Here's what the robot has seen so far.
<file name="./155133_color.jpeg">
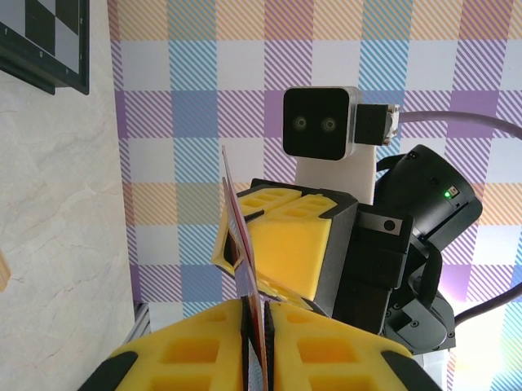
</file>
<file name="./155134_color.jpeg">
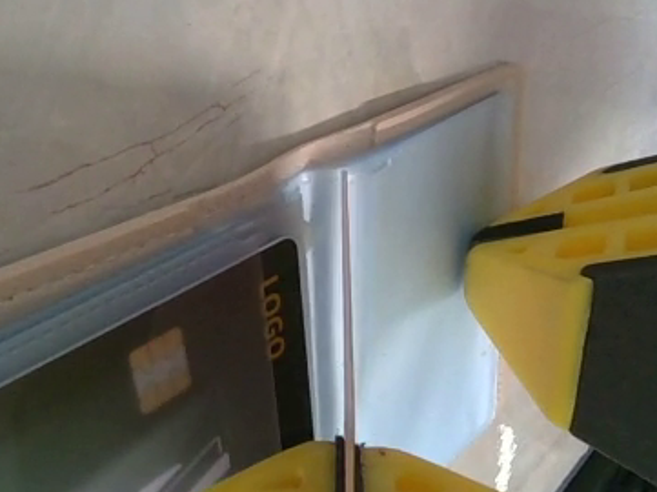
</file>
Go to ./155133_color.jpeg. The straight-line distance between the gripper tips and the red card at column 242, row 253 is two centimetres.
